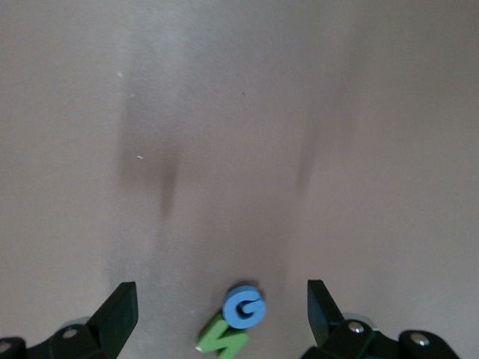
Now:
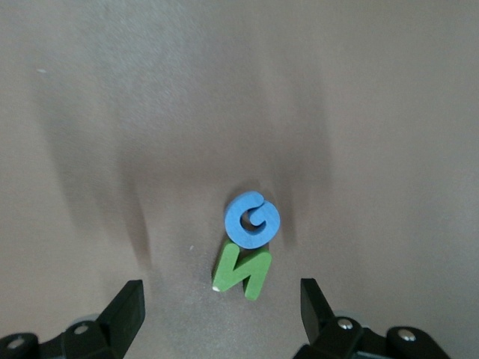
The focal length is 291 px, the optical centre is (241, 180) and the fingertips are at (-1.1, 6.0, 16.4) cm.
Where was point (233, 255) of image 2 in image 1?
[221, 328]
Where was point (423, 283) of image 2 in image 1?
out of view
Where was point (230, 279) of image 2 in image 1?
[211, 344]
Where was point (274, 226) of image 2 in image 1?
[259, 317]
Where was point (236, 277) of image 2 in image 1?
[216, 345]
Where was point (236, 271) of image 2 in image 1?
[218, 341]
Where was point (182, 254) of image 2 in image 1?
[182, 313]
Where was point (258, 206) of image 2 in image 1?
[253, 301]
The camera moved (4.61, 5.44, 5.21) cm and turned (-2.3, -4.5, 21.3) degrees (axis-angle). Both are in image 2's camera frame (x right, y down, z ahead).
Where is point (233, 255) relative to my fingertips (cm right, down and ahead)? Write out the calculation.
Match in image 1: (221, 328)
Lens distortion: small
Without the rotation = (221, 328) rotated by (2.3, 4.5, -21.3) degrees = (296, 308)
Shift in x = 296 - 233 = 63 px
Pixels from centre = 296 - 241 = 55 px
Depth = (focal length · move right - pixels from centre · move ahead) / shift = (291 · 4.61 - 55 · 5.21) / 63 = (1341.51 - 286.55) / 63 = 1054.96 / 63 = 16.7 cm
Right of the camera = (x - centre x) · depth / focal length = (233 - 241) · 16.7 / 291 = -0.5 cm
Down from the camera = (y - centre y) · depth / focal length = (255 - 180) · 16.7 / 291 = 4.3 cm
From the fingertips = (right, down, depth) - fingertips = (-0.5, 4.3, 16.7) - (-1.1, 6.0, 16.4) = (0.6, -1.7, 0.3) cm
If I closed now, would that point be between the fingertips? maybe
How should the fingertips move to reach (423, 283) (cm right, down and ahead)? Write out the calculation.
Match in image 1: out of view, so can't triangulate
Depth ≈ 19.9 cm
Right of the camera ≈ 12.7 cm
Down from the camera ≈ 7.2 cm
From the fingertips = (right, down, depth) - fingertips = (12.7, 7.2, 19.9) - (-1.1, 6.0, 16.4) = (13.8, 1.2, 3.5) cm
If I closed now, would that point be between the fingertips? no
